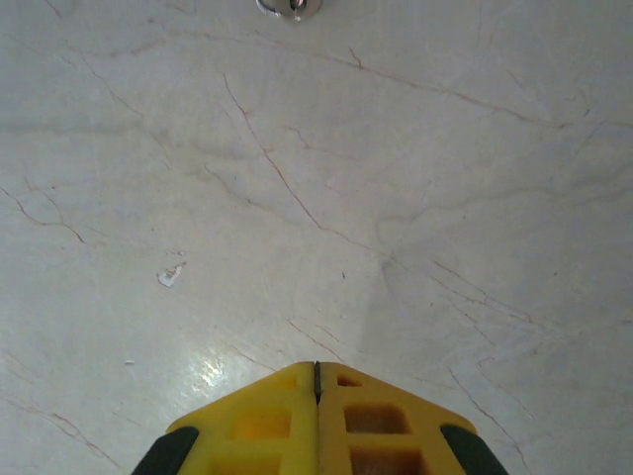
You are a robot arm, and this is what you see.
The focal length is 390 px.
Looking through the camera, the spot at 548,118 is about 108 mm away.
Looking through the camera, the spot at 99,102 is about 139 mm away.
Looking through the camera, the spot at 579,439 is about 107 mm away.
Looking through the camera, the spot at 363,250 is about 120 mm away.
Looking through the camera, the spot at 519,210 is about 110 mm away.
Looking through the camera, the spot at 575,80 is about 107 mm away.
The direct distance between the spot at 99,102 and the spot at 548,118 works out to 148 mm.
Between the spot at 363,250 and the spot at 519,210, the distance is 46 mm.
